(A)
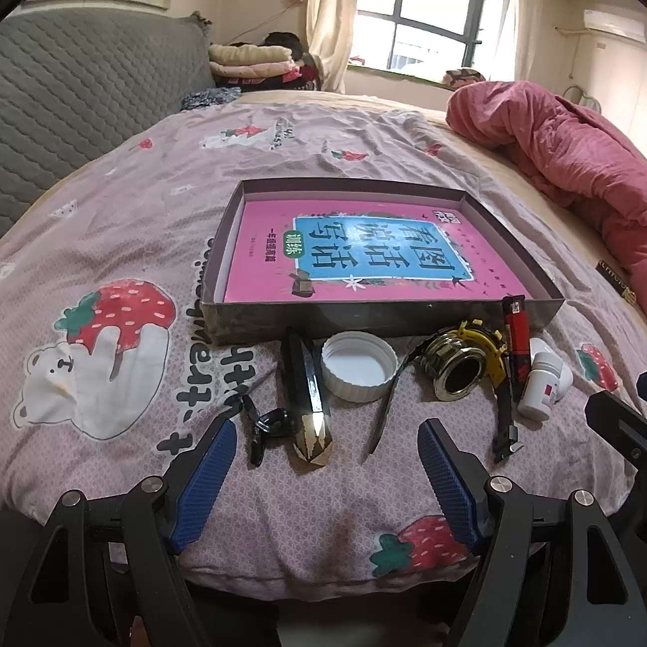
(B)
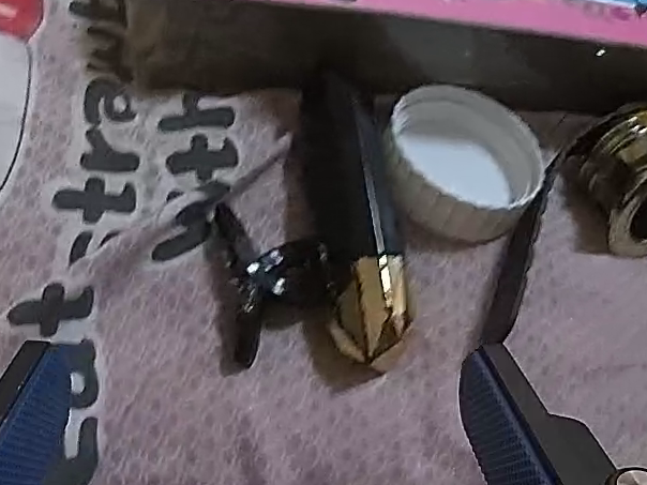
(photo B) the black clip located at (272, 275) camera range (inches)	6.6
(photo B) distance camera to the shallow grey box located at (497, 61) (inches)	7.8
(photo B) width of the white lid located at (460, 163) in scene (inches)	2.0
